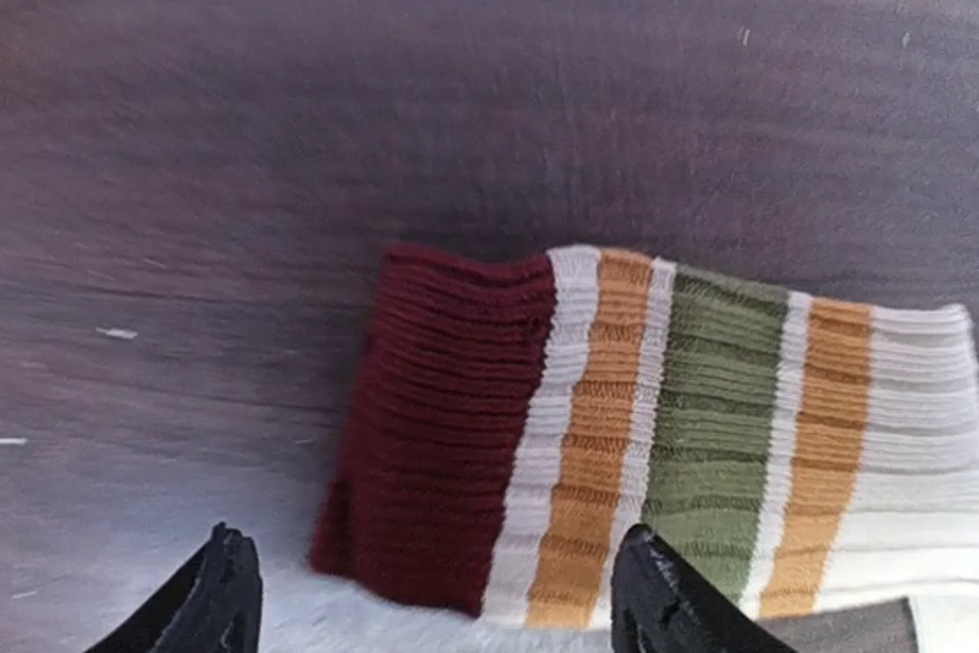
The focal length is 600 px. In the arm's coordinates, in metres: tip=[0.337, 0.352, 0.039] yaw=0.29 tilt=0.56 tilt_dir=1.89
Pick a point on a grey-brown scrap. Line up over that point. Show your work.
Grey-brown scrap: pixel (860, 638)
Spot straight below the gripper: (435, 515)
Offset right in the picture ≈ 0.125 m
Offset up in the picture ≈ -0.058 m
Picture right, in the arm's axes = (cos(yaw), sin(yaw)) = (cos(0.29), sin(0.29)) = (0.958, 0.286)
Picture up, in the arm's axes = (-sin(yaw), cos(yaw)) = (-0.286, 0.958)
Move = offset right × picture right + offset up × picture up = 0.125 × (0.958, 0.286) + (-0.058) × (-0.286, 0.958) = (0.136, -0.020) m
Goal = tip + move = (0.337, 0.352) + (0.136, -0.020) = (0.473, 0.332) m
Distance to move = √(0.136² + (-0.020)²) = 0.137 m
Lined up to begin with (within 0.02 m)? 0.137 ≥ 0.02, so no
